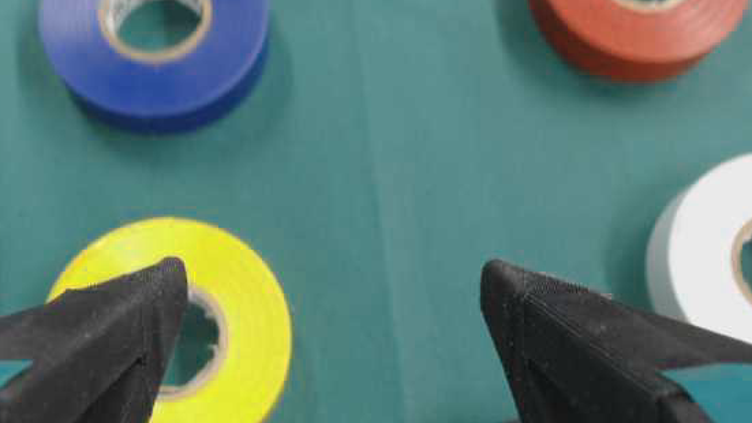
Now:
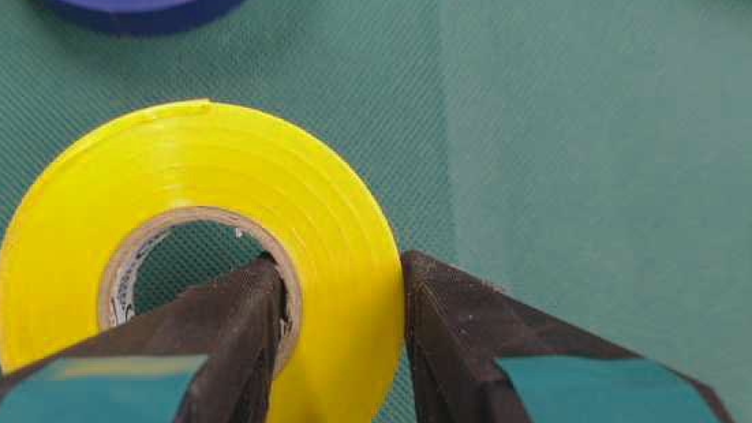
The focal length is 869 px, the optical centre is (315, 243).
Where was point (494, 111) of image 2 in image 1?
[408, 183]
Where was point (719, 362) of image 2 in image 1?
hidden
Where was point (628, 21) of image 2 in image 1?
[500, 121]
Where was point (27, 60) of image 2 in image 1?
[82, 152]
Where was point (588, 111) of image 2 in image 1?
[474, 183]
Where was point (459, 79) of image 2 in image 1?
[383, 162]
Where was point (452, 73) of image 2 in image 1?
[378, 158]
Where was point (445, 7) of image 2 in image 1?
[372, 114]
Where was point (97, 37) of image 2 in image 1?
[131, 136]
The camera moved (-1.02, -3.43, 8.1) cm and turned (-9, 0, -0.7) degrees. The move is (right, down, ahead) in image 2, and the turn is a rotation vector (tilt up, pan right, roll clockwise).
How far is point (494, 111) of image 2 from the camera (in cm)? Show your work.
Match in image 1: (408, 183)
Lens distortion: small
With the camera's turn undone = (408, 183) rotated by (9, 0, 0.7) degrees = (412, 44)
Parallax in x = 412 - 494 = -82 px
Pixels from centre = 412 - 315 = 97 px
Depth = (focal length * move right - pixels from centre * move ahead) / parallax = (869 * (-1.02) - 97 * 8.1) / (-82) = (-886.38 - 785.7) / (-82) = -1672.08 / (-82) = 20.4 cm
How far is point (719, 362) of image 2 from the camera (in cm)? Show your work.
Match in image 1: hidden, so can't triangulate
Estimated depth: about 20.2 cm
